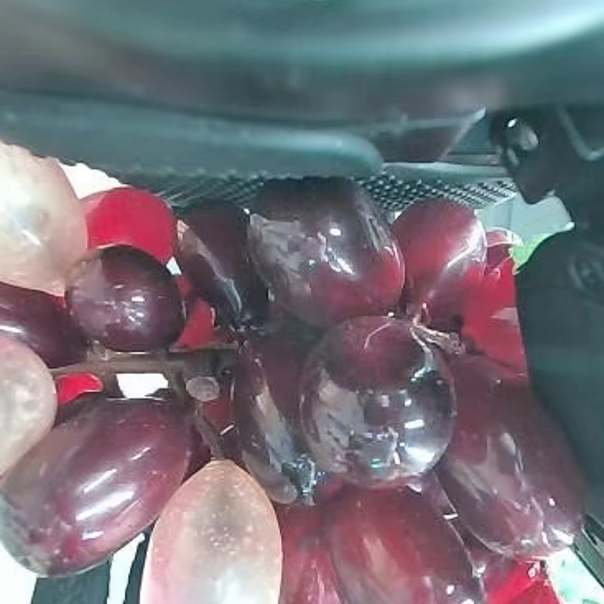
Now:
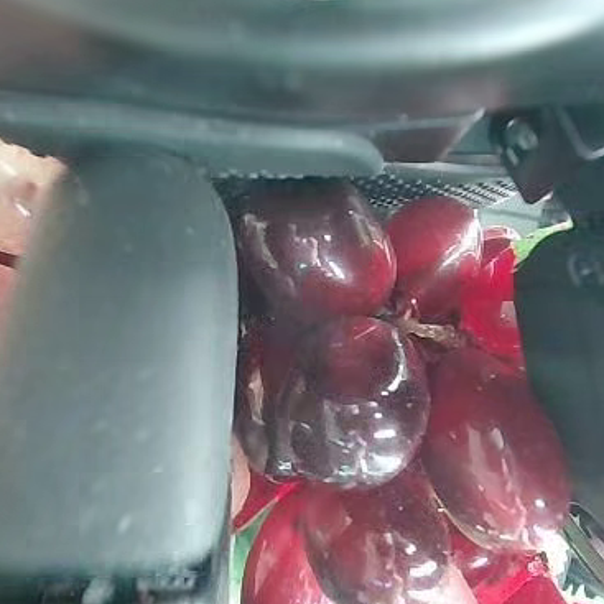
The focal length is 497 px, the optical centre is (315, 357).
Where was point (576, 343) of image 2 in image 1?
on the gripper
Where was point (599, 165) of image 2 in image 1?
on the gripper
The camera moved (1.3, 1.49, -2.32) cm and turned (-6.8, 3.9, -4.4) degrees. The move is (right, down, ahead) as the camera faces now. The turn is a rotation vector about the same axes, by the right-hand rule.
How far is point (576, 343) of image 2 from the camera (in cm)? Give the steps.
In image 1: it moves with the camera, so can't triangulate
Estimated depth: about 6.4 cm
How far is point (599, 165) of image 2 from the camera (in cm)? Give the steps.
In image 1: it moves with the camera, so can't triangulate
Estimated depth: about 5.5 cm
